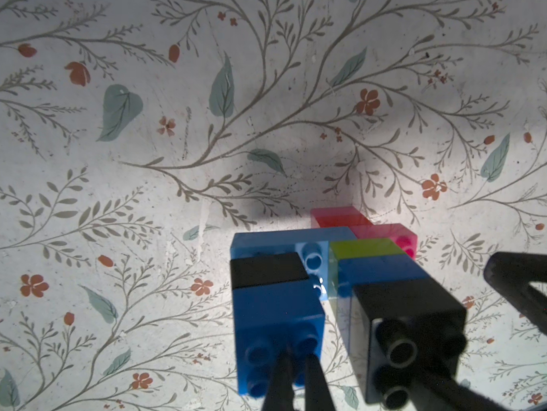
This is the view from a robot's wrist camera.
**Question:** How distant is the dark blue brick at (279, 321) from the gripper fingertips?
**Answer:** 2.2 cm

